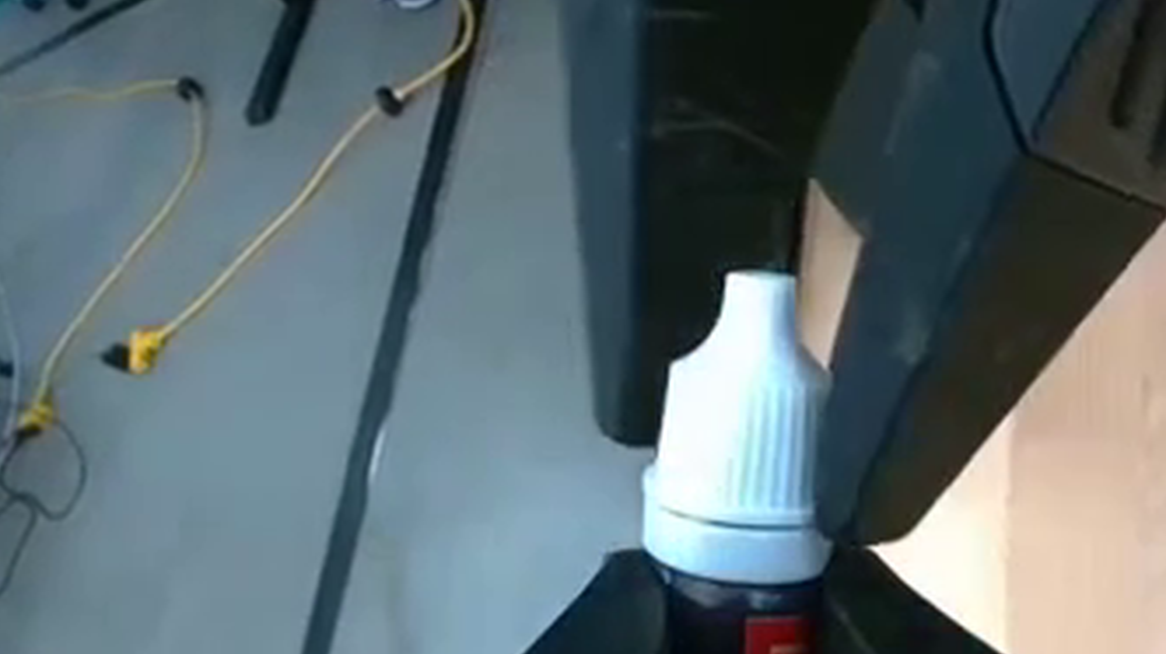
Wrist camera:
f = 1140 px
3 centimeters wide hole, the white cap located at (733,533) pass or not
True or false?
true
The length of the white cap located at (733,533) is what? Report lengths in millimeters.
29 millimeters
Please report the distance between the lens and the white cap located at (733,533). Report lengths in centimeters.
10 centimeters
